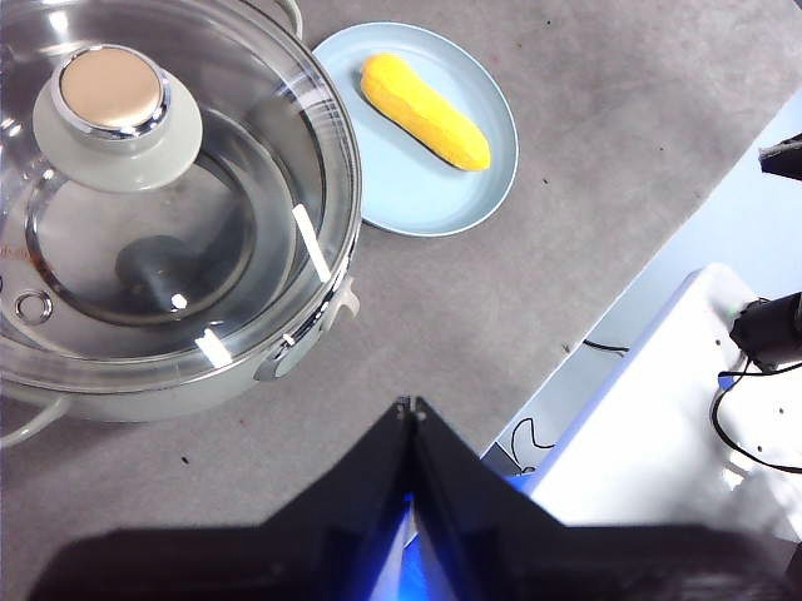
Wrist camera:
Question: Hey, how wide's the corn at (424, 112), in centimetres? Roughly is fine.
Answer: Best guess: 4 centimetres.

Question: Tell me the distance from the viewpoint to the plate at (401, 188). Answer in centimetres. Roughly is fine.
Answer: I'd say 48 centimetres.

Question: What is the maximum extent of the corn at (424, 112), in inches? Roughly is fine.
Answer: I make the corn at (424, 112) about 5 inches.

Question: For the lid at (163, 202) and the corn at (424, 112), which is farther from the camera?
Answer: The corn is the farther one.

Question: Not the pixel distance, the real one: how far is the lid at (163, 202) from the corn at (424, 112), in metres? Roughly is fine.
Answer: I get 0.22 metres.

